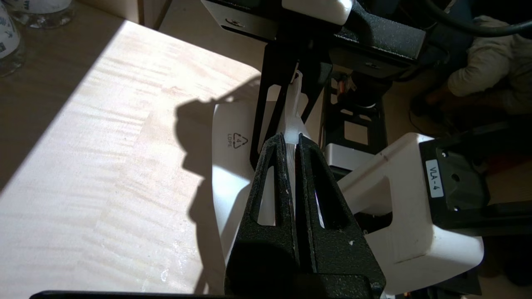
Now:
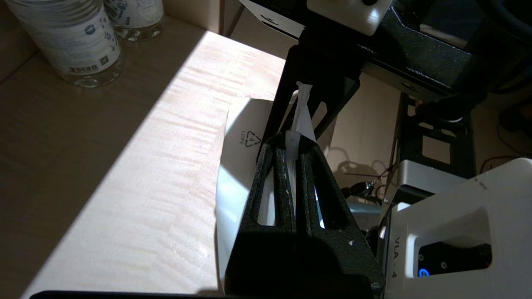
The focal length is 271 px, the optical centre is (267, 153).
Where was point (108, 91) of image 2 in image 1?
[9, 83]
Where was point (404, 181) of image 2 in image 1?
[329, 162]
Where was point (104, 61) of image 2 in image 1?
[1, 49]
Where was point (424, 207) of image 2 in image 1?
[345, 183]
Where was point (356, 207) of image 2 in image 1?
hidden
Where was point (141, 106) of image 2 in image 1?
[52, 99]
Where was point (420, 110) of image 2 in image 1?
[341, 98]
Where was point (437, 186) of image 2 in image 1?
[355, 164]
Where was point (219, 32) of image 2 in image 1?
[139, 22]
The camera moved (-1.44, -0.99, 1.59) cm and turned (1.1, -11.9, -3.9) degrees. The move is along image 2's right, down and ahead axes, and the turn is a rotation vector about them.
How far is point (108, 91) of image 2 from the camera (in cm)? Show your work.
In image 1: (9, 83)
Lens distortion: small
Corrected for the turn = (9, 83) rotated by (-1.1, 11.9, 3.9) degrees = (105, 85)
Shift in y = 85 − 91 = -6 px, too small to triangulate
Estimated depth ≈ 29.4 cm
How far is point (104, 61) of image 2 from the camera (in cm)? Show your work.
In image 1: (1, 49)
Lens distortion: small
Corrected for the turn = (1, 49) rotated by (-1.1, 11.9, 3.9) degrees = (101, 57)
Shift in y = 57 − 61 = -4 px, too small to triangulate
Estimated depth ≈ 27.7 cm
